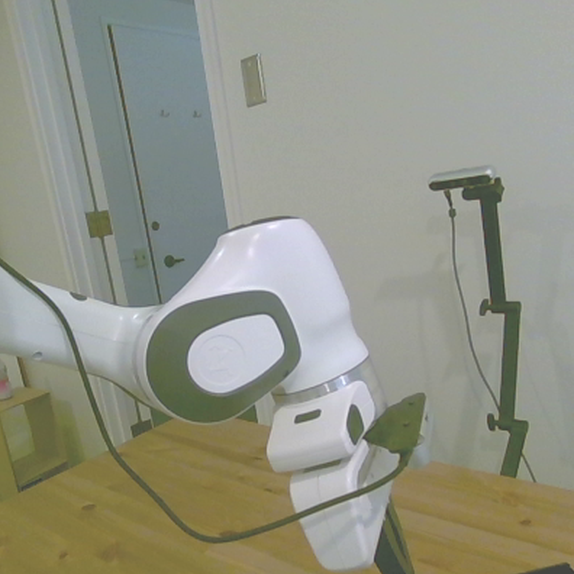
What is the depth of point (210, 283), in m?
0.400
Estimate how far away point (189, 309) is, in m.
0.381
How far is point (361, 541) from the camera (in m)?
0.387
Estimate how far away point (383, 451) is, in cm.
50.0
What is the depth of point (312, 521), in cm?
39.5
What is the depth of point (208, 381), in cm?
37.7
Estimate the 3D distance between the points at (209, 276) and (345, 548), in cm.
21.1
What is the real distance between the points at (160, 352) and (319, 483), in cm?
14.1
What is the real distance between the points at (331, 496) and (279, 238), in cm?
18.6
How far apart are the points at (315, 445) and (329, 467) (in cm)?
2.1
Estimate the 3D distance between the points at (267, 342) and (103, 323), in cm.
16.1
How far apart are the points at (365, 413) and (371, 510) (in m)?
0.073
